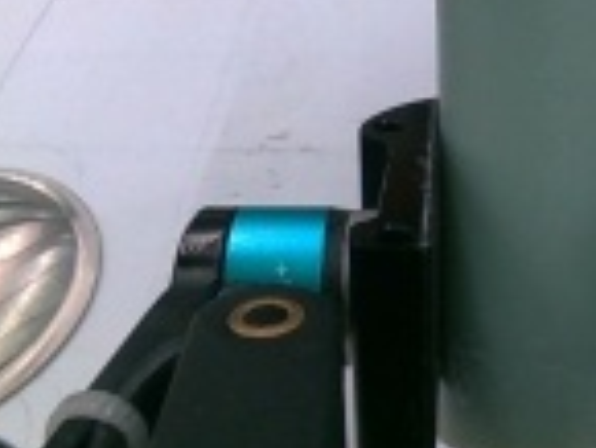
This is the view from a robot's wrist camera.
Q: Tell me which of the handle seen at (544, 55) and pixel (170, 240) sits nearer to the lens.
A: The handle seen at (544, 55).
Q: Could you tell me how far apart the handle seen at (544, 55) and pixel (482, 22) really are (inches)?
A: Approximately 0.3 inches.
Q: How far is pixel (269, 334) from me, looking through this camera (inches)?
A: Approximately 2.8 inches.
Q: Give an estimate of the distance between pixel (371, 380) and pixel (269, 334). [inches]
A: Approximately 0.5 inches.
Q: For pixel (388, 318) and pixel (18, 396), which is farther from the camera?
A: Pixel (18, 396).
